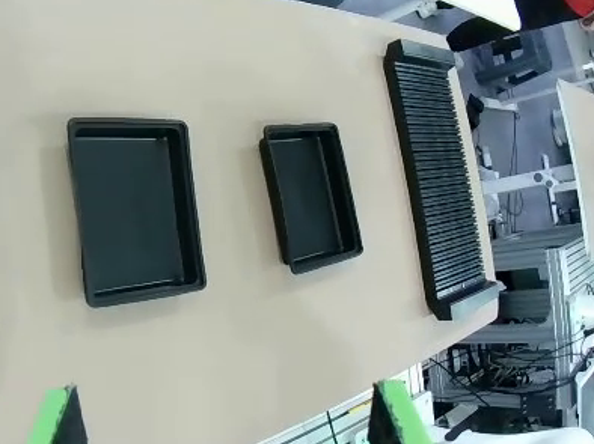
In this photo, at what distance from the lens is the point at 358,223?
30.13 inches

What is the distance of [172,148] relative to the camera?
592 mm

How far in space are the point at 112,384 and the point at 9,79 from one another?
13.21 inches

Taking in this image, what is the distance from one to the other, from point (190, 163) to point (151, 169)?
4.5 cm

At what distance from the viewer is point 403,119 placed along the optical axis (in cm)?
90.0

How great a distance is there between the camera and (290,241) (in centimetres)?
67.6

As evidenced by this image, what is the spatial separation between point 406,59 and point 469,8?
1.492 ft

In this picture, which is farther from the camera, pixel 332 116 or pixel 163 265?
pixel 332 116

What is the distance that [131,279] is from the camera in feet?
1.815

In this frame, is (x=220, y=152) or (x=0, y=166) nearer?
(x=0, y=166)

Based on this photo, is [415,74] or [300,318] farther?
[415,74]

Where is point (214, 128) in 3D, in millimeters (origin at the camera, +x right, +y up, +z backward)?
(-99, 114, -651)

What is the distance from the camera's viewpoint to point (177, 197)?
594mm

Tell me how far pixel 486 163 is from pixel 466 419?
1.330 meters

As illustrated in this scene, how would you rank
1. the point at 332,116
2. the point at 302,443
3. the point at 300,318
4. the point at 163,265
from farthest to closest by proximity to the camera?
the point at 302,443
the point at 332,116
the point at 300,318
the point at 163,265

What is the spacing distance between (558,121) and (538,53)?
107.7 centimetres

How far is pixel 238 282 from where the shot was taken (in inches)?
25.62

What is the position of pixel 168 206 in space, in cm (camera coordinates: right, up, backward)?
(-14.3, 1.7, -59.3)

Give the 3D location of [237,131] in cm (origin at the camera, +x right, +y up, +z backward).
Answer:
(-7.4, 11.4, -67.5)

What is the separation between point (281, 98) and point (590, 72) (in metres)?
5.088

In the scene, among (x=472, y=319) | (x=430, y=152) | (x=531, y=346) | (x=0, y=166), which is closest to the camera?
(x=0, y=166)

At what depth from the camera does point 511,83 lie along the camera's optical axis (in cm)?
312.5

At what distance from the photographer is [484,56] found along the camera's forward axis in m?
3.081
